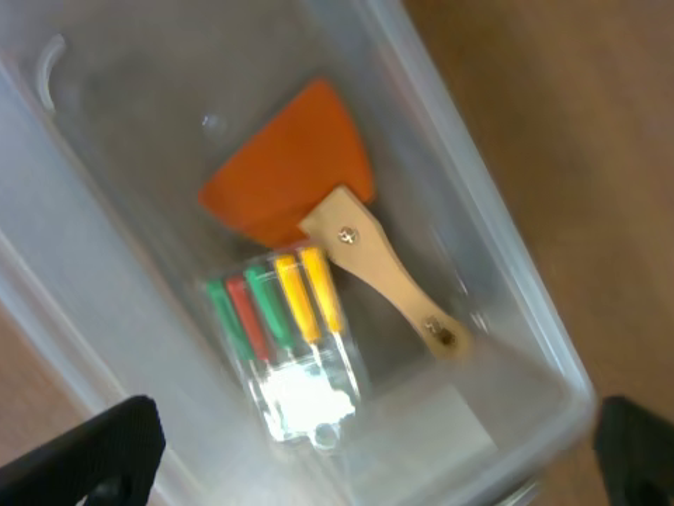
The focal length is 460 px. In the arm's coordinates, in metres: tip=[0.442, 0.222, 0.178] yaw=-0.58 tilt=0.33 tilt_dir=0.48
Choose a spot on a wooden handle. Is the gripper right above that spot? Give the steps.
Wooden handle: at (341, 225)
Spot straight below the gripper: (326, 272)
Error right in the picture ≈ 0.009 m
Error up in the picture ≈ 0.026 m
Picture right, in the arm's axes = (cos(yaw), sin(yaw)) = (cos(-0.58), sin(-0.58)) = (0.836, -0.548)
Picture up, in the arm's axes = (-sin(yaw), cos(yaw)) = (0.548, 0.836)
Move = error right × picture right + error up × picture up = 0.009 × (0.836, -0.548) + 0.026 × (0.548, 0.836) = (0.022, 0.017) m
Goal = tip + move = (0.442, 0.222) + (0.022, 0.017) = (0.464, 0.239) m
Length of the move = √(0.022² + 0.017²) = 0.028 m
Lined up (within 0.02 m)? 0.028 ≥ 0.02, so no
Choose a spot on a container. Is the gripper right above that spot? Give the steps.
Container: at (70, 170)
Spot straight below the gripper: (326, 272)
Error right in the picture ≈ -0.141 m
Error up in the picture ≈ 0.057 m
Picture right, in the arm's axes = (cos(yaw), sin(yaw)) = (cos(-0.58), sin(-0.58)) = (0.836, -0.548)
Picture up, in the arm's axes = (-sin(yaw), cos(yaw)) = (0.548, 0.836)
Move = error right × picture right + error up × picture up = -0.141 × (0.836, -0.548) + 0.057 × (0.548, 0.836) = (-0.087, 0.125) m
Goal = tip + move = (0.442, 0.222) + (-0.087, 0.125) = (0.355, 0.347) m
Length of the move = √((-0.087)² + 0.125²) = 0.152 m
Lined up (within 0.02 m)? 0.152 ≥ 0.02, so no
